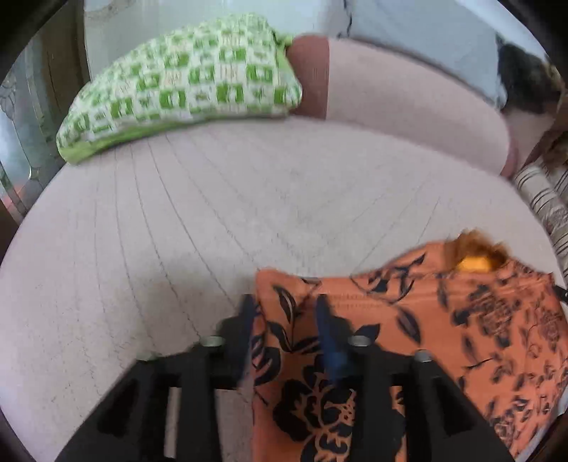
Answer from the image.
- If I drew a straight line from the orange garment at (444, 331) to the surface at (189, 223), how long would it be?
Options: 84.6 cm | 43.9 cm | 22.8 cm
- 22.8 cm
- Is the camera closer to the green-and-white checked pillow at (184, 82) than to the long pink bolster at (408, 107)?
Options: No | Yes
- Yes
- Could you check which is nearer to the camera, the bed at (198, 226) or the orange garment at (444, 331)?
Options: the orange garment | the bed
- the orange garment
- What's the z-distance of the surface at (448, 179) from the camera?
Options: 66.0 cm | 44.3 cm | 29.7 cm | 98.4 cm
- 29.7 cm
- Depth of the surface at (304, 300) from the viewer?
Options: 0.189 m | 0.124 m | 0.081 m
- 0.124 m
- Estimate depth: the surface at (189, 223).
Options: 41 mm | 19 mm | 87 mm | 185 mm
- 185 mm
